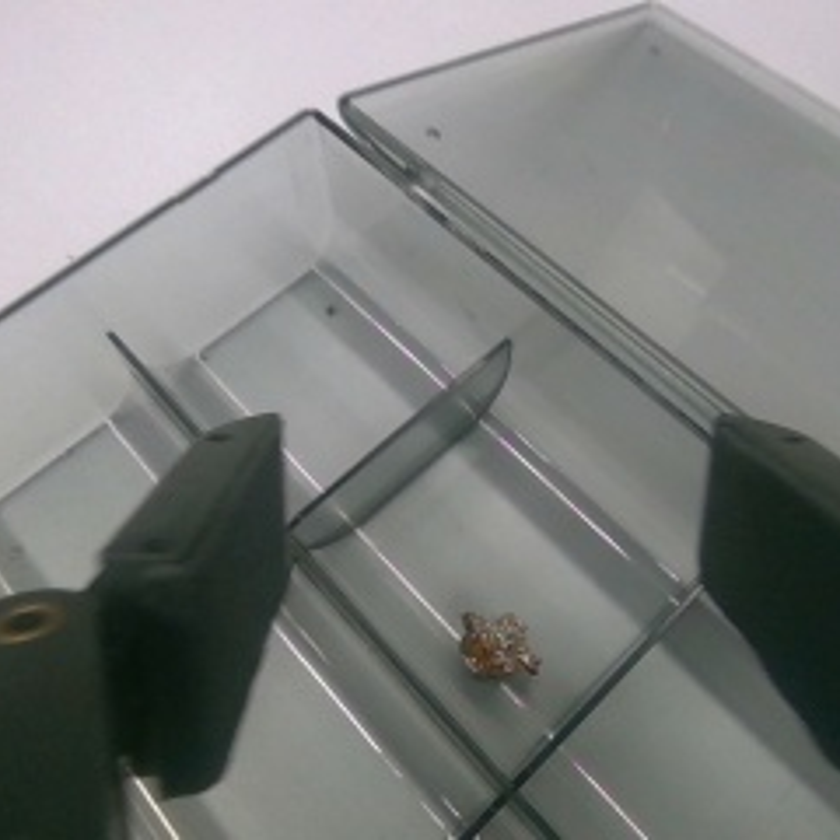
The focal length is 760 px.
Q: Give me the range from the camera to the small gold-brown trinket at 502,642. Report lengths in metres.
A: About 0.150 metres.
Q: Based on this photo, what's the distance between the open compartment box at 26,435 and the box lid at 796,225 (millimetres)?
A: Around 195 millimetres.
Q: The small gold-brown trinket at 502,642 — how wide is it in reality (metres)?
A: 0.014 metres
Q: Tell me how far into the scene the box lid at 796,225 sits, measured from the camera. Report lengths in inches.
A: Its depth is about 7.8 inches.
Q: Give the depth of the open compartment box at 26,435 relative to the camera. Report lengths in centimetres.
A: The camera is 16.5 centimetres from the open compartment box at 26,435.
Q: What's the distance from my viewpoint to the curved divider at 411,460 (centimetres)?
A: Estimated at 16.1 centimetres.
